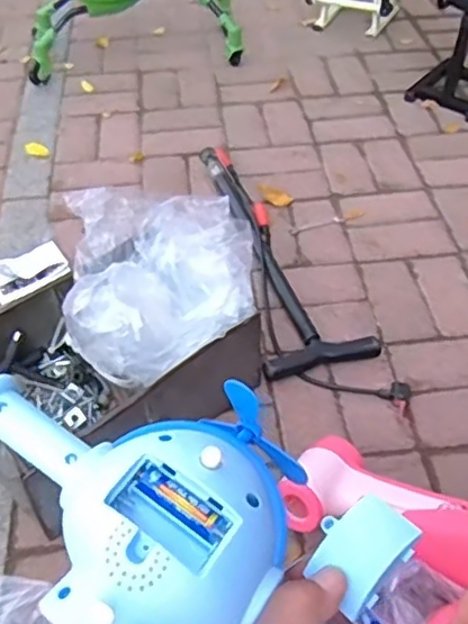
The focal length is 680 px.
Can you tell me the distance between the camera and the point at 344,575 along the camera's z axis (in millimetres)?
363

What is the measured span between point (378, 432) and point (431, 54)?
1174 millimetres

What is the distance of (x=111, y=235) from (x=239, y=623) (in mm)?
769

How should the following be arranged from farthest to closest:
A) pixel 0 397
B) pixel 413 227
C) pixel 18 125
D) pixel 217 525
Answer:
pixel 18 125 > pixel 413 227 > pixel 0 397 > pixel 217 525

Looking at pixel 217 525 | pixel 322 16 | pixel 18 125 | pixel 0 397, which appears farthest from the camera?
pixel 322 16

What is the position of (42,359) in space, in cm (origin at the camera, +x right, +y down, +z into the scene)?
(-30.1, 7.4, 105.2)

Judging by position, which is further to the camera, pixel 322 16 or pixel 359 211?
pixel 322 16

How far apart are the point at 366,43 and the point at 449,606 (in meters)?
1.489

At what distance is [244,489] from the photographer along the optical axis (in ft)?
1.190

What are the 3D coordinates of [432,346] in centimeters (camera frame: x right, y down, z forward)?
(32.8, 5.8, 113.8)

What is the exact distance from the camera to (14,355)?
100.6cm

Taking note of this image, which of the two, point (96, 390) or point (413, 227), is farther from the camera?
point (413, 227)

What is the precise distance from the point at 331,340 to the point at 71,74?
105.9 cm

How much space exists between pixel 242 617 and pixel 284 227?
1040 mm

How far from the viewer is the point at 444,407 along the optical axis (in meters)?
1.064

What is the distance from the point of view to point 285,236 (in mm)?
1315

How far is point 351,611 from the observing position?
35.9cm

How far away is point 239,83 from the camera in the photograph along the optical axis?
1686 mm

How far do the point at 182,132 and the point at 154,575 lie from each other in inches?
52.67

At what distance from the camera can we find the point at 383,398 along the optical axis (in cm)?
106.3

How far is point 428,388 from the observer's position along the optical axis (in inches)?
43.01

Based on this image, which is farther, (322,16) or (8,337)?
(322,16)

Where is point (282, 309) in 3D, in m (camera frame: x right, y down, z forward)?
(0.083, -0.004, 1.173)
